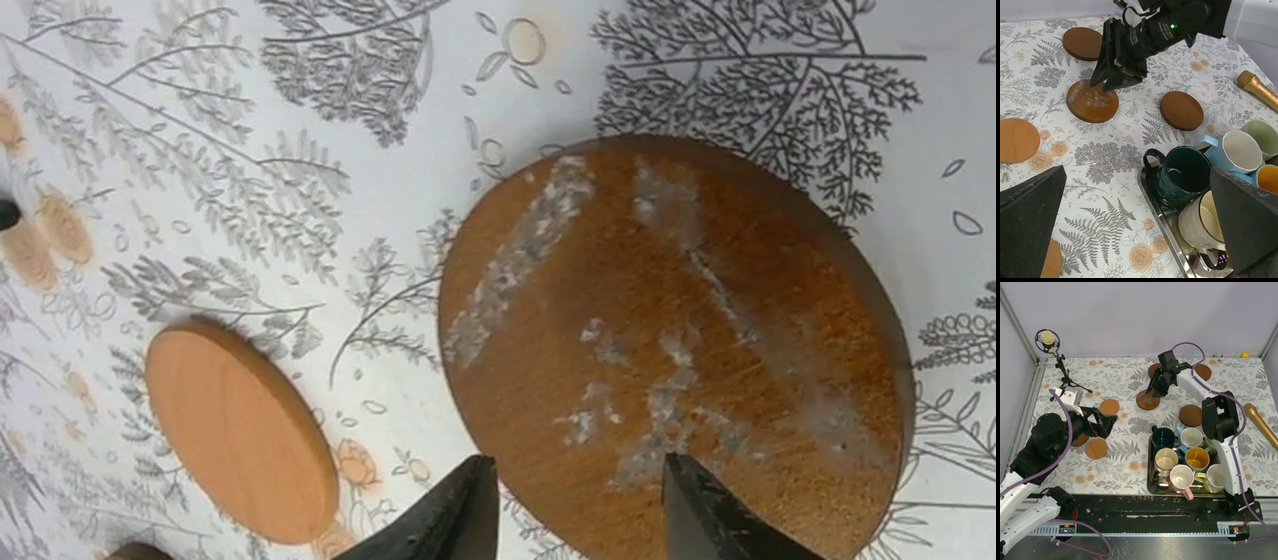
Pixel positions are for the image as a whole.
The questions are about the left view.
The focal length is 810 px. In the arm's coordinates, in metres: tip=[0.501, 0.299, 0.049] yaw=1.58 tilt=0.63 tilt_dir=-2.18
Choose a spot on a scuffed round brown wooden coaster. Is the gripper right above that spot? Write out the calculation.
Scuffed round brown wooden coaster: pixel (682, 355)
Going straight down, the gripper lands at: (653, 396)
Gap right in the image ~ 0.006 m
Gap up in the image ~ 0.012 m
Image right, in the arm's axes = (cos(yaw), sin(yaw)) = (cos(1.58), sin(1.58)) = (-0.009, 1.000)
Image up, in the arm's axes = (-sin(yaw), cos(yaw)) = (-1.000, -0.009)
Move = gap right * image right + gap up * image up = 0.006 * (-0.009, 1.000) + 0.012 * (-1.000, -0.009) = (-0.012, 0.006) m
Goal = tip + move = (0.501, 0.299) + (-0.012, 0.006) = (0.489, 0.305) m
Distance to move = sqrt((-0.012)**2 + 0.006**2) = 0.013 m
Lined up (within 0.02 m)? 0.013 < 0.02, so yes
